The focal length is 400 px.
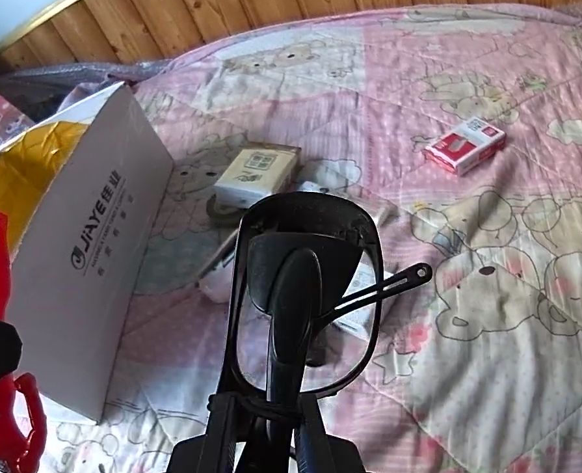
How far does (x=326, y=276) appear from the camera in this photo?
0.123 metres

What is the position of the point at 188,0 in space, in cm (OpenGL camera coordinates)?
(-16.6, 42.2, -60.1)

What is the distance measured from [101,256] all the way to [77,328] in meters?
0.067

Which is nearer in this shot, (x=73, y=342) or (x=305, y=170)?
(x=73, y=342)

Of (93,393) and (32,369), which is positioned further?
(93,393)

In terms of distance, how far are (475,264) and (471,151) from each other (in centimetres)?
11.0

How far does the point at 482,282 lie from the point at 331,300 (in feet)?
0.569

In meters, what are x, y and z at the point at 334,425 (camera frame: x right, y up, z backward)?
(0.027, -0.110, -0.217)

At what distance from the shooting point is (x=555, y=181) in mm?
289

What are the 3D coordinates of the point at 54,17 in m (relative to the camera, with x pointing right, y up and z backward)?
(-0.451, 0.465, -0.615)

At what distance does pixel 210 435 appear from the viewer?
8.9 cm

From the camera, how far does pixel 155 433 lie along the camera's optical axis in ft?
0.794

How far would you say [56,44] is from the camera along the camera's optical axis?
66.5cm

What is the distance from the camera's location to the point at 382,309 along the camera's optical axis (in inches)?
10.15

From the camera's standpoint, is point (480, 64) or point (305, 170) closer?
point (305, 170)

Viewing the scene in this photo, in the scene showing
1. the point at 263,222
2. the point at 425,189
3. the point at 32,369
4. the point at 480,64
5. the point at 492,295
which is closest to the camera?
the point at 263,222

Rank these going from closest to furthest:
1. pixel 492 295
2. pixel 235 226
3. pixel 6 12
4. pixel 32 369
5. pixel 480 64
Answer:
1. pixel 32 369
2. pixel 492 295
3. pixel 235 226
4. pixel 480 64
5. pixel 6 12

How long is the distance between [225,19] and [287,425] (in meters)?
0.695

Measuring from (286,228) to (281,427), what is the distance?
0.064 m

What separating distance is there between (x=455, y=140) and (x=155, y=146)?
0.301 meters

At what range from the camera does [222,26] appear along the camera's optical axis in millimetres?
640

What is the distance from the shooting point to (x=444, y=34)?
20.03 inches

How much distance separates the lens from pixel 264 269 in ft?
0.410
